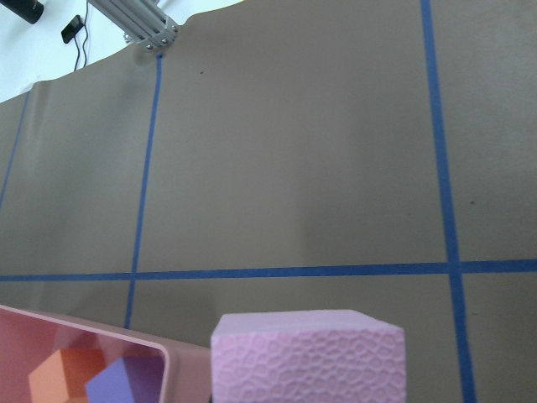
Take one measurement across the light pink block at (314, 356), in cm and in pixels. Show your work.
True size: about 5.1 cm
Endpoints: (211, 356), (404, 356)
Size in pixels = 404 - 211 = 193 px
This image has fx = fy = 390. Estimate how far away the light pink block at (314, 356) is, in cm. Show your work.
Distance = focal length * true size / size in pixels = 390 * 5.1 / 193 = 10.3 cm
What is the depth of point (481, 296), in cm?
32.1
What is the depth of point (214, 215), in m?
0.485
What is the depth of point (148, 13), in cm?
57.8
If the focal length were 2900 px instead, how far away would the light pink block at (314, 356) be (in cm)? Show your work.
Distance = focal length * true size / size in pixels = 2900 * 5.1 / 193 = 76.6 cm
